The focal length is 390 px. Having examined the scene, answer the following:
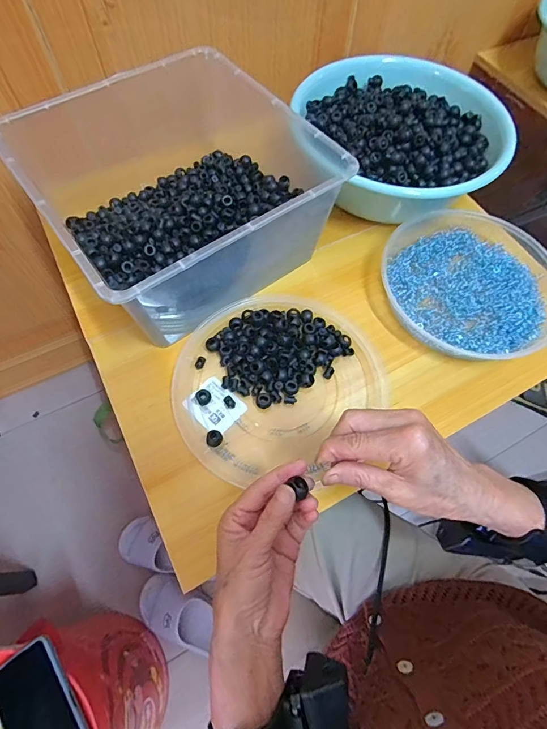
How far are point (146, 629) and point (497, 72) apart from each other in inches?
50.37

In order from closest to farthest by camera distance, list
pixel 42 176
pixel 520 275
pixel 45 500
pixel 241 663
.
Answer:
pixel 241 663, pixel 520 275, pixel 42 176, pixel 45 500

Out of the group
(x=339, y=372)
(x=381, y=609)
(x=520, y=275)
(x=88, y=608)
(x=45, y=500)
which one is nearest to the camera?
(x=381, y=609)

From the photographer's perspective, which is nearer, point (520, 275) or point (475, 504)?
point (475, 504)

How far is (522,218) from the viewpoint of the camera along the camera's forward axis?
3.990 feet

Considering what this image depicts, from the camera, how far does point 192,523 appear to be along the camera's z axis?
0.39 metres

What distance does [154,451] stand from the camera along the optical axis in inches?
16.41

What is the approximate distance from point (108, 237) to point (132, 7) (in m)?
0.28

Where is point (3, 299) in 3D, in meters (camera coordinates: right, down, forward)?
(-0.514, -0.123, 0.734)

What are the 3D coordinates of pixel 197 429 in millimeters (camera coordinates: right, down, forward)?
(-82, 70, 416)

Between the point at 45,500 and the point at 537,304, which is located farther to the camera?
the point at 45,500

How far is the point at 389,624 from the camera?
0.36 meters

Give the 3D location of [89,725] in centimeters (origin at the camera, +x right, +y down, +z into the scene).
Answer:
(-20.4, 39.9, 42.7)

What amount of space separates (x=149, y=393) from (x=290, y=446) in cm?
17.5

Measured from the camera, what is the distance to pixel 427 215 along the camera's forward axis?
0.55 meters

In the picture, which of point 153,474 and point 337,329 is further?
point 337,329

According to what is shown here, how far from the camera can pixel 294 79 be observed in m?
0.63

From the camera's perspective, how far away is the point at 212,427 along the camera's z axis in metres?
0.42

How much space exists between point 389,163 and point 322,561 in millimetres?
491

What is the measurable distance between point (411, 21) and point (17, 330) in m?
0.94

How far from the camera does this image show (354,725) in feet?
0.90

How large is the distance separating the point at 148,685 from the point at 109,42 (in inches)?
36.18

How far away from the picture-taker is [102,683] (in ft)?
1.61
